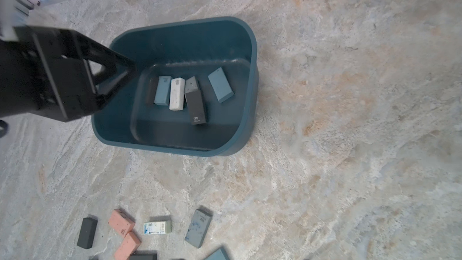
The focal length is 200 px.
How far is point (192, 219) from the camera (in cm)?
27.8
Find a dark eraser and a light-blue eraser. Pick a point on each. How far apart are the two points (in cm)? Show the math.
Dark eraser: pixel (90, 223), depth ≈ 33.5 cm
Light-blue eraser: pixel (218, 80), depth ≈ 29.3 cm
Difference in the image plane ≈ 30.8 cm
Depth difference = 33.5 - 29.3 = 4.2 cm
Distance = sqrt(difference in the image plane^2 + depth difference^2) = sqrt(30.8^2 + 4.2^2) = 31.1 cm
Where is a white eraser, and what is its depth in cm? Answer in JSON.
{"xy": [177, 83], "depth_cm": 30.4}
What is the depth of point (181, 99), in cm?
30.5
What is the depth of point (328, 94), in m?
0.255
